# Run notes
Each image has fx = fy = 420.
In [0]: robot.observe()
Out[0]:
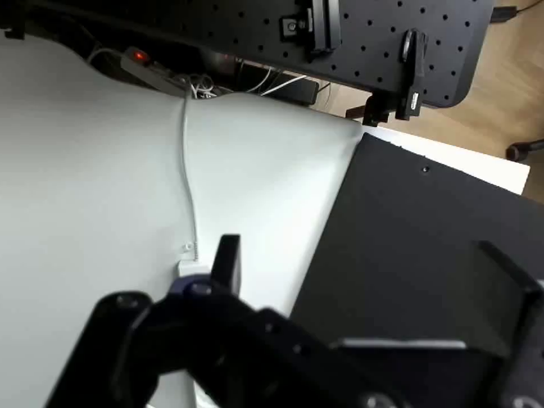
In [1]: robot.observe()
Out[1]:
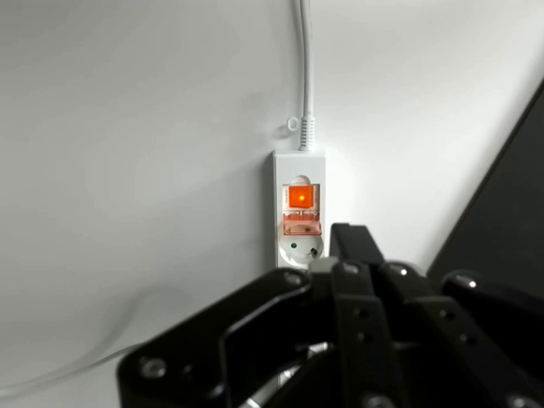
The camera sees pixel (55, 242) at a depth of 42.9 centimetres.
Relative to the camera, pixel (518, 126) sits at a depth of 38.4 centimetres.
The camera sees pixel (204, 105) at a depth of 38.4 centimetres.
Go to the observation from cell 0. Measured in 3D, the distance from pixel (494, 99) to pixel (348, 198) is 129.2 centimetres.
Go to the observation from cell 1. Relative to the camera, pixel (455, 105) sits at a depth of 37.9 centimetres.
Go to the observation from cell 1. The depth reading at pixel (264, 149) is 39.4 centimetres.
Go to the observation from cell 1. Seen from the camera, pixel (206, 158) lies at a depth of 39.8 centimetres.
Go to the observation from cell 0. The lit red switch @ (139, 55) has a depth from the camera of 56.3 centimetres.
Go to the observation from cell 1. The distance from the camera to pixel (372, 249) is 14.4 centimetres.
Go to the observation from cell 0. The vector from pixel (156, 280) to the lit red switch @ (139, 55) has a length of 32.6 centimetres.
